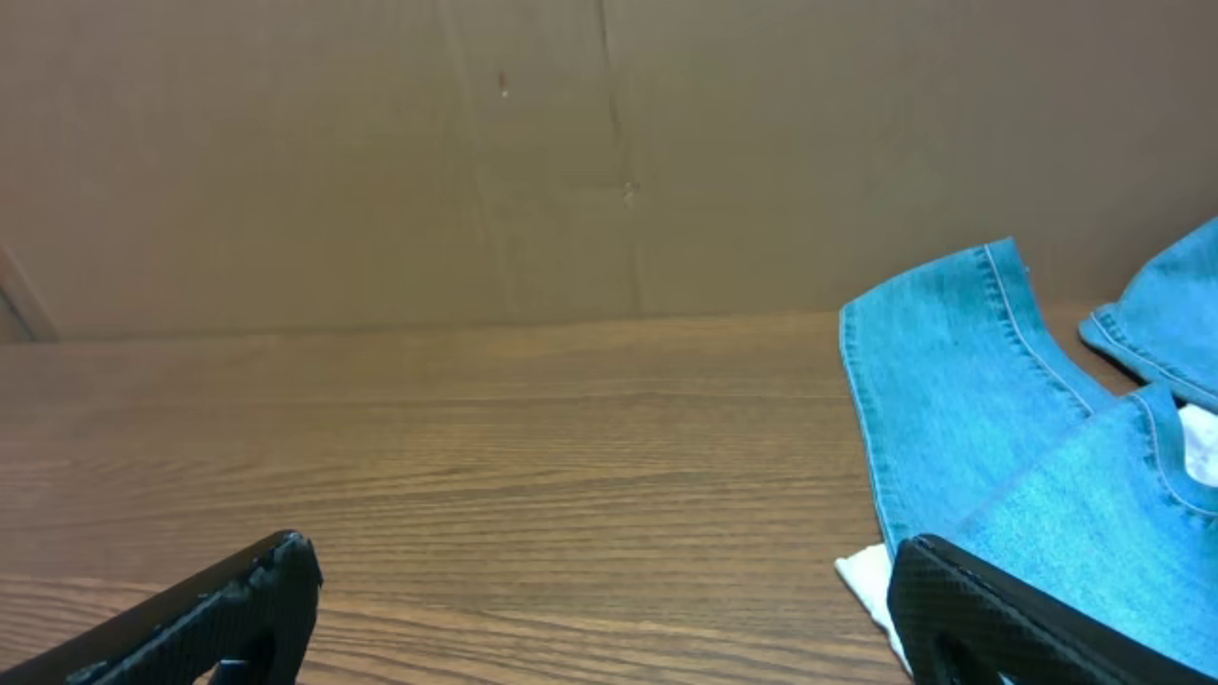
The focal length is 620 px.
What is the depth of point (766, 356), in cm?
53.4
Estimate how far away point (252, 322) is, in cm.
75.6
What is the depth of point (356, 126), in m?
0.613
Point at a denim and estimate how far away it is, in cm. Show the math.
Location: (1030, 465)
Edges: (877, 510), (1181, 441)
Span in the image = sqrt((1181 - 877)^2 + (510 - 441)^2) = 312 px
True span ≈ 16.5 cm
Distance from the camera = focal length * true span / span in the image = 620 * 16.5 / 312 = 32.8 cm
